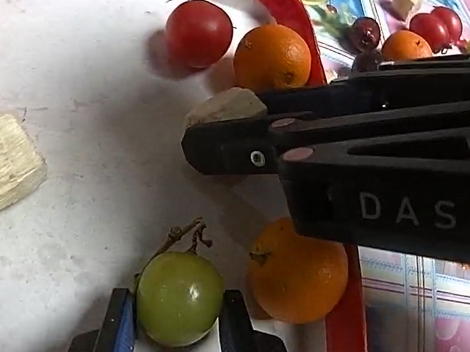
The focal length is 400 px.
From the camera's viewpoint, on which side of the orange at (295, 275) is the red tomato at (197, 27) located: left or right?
left
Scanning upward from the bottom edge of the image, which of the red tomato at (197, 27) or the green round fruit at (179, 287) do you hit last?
the red tomato
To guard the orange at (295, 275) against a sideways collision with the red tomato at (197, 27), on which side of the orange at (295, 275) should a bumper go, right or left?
left
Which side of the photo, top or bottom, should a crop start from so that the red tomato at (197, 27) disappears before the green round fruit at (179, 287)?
top
